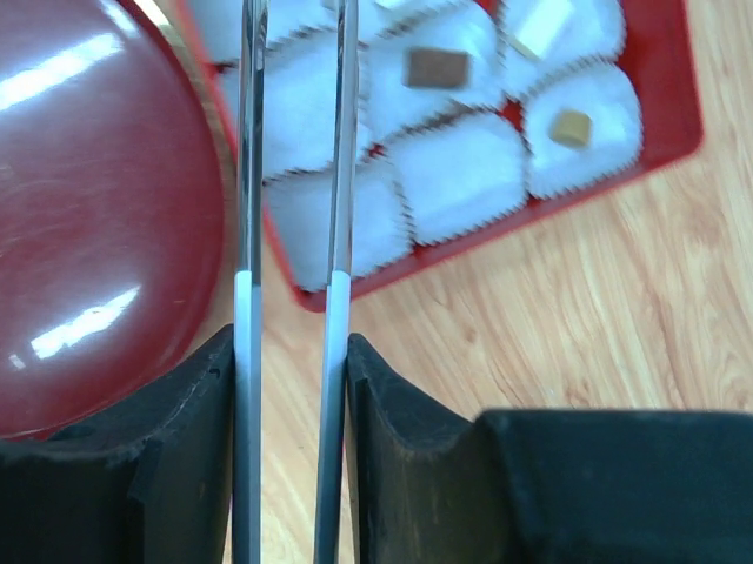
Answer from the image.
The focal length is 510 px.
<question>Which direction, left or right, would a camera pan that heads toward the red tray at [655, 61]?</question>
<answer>Right.</answer>
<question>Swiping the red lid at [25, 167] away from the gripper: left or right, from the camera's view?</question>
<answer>Left.</answer>
